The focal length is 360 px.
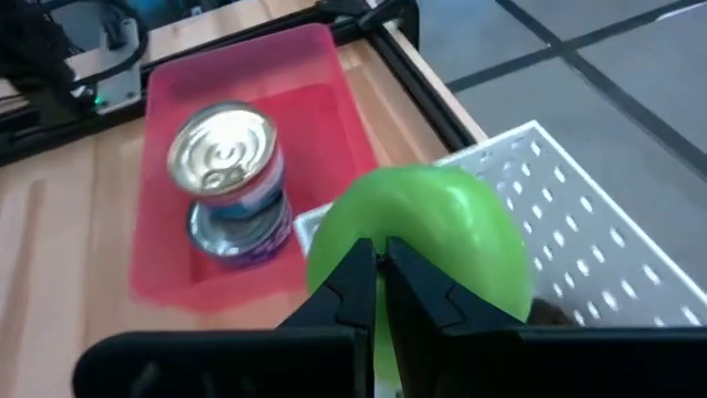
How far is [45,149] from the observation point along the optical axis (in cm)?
41.5

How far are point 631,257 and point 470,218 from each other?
11.0cm

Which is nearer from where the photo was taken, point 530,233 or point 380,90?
point 530,233

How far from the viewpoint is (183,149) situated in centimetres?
27.8

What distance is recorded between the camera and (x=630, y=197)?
119.6 cm

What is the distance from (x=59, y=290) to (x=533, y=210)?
392 millimetres

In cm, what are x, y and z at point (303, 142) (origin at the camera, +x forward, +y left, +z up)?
(37.3, 5.0, 5.5)

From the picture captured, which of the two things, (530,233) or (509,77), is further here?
(509,77)

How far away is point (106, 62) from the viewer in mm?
464

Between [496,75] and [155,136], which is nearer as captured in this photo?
[155,136]

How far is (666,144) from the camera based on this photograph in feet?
4.222

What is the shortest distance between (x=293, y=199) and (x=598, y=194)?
0.787 ft

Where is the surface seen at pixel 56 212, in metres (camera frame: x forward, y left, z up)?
(0.365, 0.303, -0.018)

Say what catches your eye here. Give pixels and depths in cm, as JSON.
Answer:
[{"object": "green fruit", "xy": [425, 238], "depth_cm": 10.7}]

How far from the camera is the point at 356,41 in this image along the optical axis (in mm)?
449

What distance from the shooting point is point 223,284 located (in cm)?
23.7

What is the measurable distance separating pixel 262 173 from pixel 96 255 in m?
0.199

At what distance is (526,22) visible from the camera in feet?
5.807
